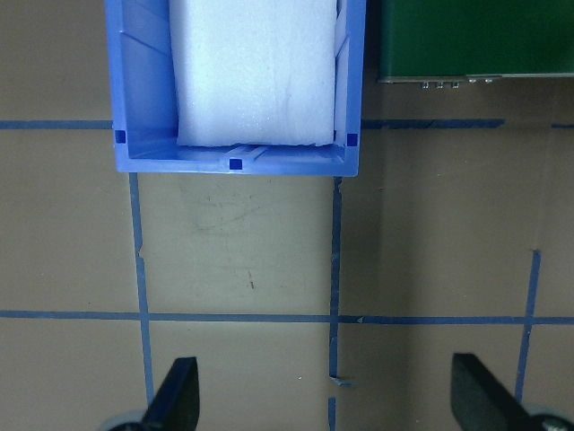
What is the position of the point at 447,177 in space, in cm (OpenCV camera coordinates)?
(18.1, -4.6, 47.9)

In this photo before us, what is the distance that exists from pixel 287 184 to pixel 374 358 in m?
0.250

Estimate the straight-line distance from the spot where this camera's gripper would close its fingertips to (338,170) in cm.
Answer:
20.5

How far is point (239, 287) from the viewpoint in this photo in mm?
516

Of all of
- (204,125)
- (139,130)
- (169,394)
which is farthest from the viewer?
(204,125)

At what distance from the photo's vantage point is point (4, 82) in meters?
0.469

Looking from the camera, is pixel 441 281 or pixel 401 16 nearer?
pixel 401 16

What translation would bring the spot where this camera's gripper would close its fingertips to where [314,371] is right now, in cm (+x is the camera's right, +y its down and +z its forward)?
(2.0, 14.2, 37.8)

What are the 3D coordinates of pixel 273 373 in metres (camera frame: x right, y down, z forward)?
(-0.020, 0.202, 0.540)

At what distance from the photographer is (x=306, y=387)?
0.544m

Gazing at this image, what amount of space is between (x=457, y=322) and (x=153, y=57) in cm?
45.7

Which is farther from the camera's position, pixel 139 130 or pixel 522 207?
pixel 522 207

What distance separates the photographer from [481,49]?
38.0 cm

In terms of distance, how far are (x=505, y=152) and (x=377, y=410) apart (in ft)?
1.186

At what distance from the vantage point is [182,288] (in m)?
0.518

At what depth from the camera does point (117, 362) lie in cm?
54.4

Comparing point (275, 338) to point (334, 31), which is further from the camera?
point (275, 338)

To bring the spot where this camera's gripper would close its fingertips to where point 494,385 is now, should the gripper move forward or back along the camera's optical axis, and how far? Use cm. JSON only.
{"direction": "back", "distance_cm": 3.9}

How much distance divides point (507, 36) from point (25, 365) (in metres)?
0.678

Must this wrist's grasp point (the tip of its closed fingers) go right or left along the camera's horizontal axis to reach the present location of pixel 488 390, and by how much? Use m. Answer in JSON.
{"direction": "right", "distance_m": 0.044}

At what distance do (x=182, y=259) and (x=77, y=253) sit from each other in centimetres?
13.0

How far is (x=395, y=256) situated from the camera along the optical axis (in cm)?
50.1

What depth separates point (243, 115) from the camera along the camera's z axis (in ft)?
1.432

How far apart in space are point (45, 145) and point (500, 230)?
1.782 feet

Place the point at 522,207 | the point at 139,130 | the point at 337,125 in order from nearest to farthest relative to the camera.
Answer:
the point at 139,130 → the point at 337,125 → the point at 522,207

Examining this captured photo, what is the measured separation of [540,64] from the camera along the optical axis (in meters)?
0.380

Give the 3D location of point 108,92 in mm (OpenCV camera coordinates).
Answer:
(-204, -141, 468)
